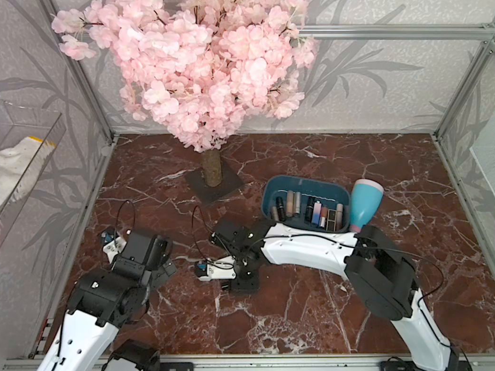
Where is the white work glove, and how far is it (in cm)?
(6, 175), 68.6 cm
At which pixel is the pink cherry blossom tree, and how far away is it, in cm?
(232, 49), 67.5 cm
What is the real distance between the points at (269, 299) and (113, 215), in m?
0.52
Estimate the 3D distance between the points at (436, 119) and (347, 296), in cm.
72.9
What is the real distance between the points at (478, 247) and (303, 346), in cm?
56.1
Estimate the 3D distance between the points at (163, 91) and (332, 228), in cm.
61.5
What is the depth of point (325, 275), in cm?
91.1
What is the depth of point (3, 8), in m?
0.78
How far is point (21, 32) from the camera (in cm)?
83.4
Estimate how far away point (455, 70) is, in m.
1.08
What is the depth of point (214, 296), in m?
0.87
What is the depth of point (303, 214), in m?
1.01
